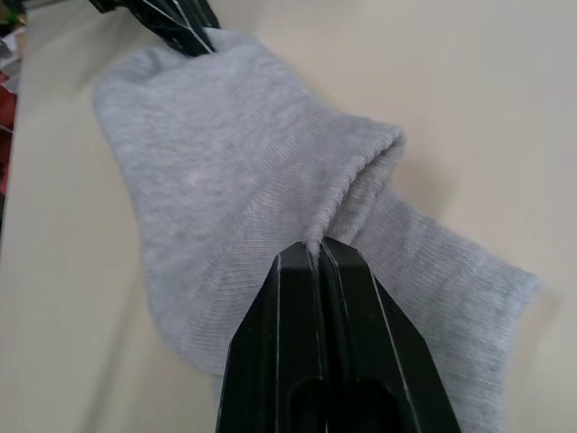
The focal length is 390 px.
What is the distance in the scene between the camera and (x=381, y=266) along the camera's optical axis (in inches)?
3.94

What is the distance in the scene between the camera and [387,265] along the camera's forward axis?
10.0 cm

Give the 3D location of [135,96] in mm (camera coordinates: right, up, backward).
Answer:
(-72, 57, -182)

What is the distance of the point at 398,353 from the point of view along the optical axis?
0.197ft

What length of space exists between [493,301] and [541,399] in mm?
23

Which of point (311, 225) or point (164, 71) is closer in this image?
point (311, 225)

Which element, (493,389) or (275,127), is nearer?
(493,389)

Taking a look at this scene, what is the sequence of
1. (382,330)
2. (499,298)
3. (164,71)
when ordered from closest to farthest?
1. (382,330)
2. (499,298)
3. (164,71)

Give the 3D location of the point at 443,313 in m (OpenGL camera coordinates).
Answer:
(0.036, -0.023, -0.090)

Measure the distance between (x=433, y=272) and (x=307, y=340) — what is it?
0.048 metres

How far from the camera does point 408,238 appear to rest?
102mm

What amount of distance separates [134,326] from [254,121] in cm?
8.6

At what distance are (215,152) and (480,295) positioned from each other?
4.07 inches

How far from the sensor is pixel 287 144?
0.133 m

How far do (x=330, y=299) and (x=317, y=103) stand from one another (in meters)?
0.093

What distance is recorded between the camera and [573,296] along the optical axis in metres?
0.090

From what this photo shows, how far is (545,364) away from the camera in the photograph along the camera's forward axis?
0.085m

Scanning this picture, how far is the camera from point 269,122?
5.61 inches

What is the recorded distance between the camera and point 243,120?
0.489ft

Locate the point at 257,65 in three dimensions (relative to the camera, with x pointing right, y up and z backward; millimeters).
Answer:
(-13, 64, -162)

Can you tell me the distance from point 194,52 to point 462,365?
0.584ft

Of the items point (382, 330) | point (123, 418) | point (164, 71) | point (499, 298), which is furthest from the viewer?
point (164, 71)

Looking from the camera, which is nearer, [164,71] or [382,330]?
[382,330]
